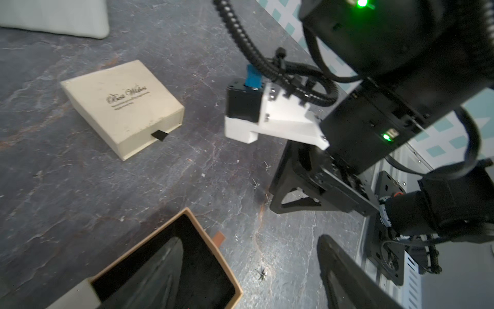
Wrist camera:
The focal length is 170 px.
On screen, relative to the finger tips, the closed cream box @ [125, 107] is higher.
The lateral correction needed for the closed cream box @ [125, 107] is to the left.
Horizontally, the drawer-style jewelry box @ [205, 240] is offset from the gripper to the left.
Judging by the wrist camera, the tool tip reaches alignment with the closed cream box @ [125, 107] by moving up.
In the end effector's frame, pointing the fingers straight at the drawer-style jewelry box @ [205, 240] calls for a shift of 2in to the left and 2in down.
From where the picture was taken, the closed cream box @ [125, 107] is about 7in away.
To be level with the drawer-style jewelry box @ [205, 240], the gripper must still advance 2in.
